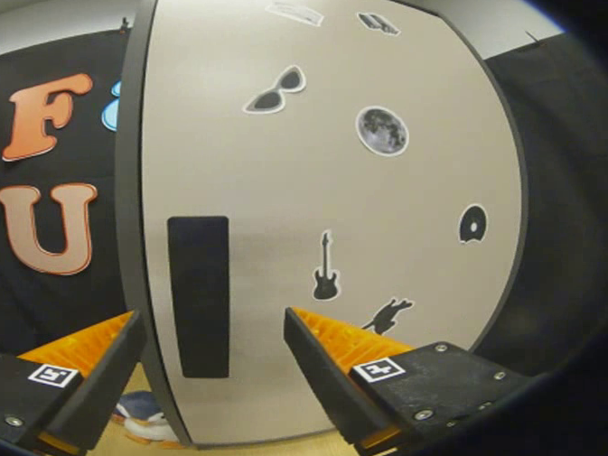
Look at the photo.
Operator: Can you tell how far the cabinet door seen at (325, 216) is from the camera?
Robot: In camera coordinates, the cabinet door seen at (325, 216) has a depth of 7.3 in.
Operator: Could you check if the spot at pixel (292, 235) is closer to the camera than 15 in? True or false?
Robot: True.
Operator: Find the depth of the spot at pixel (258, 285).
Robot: The spot at pixel (258, 285) is at a depth of 7.2 in.
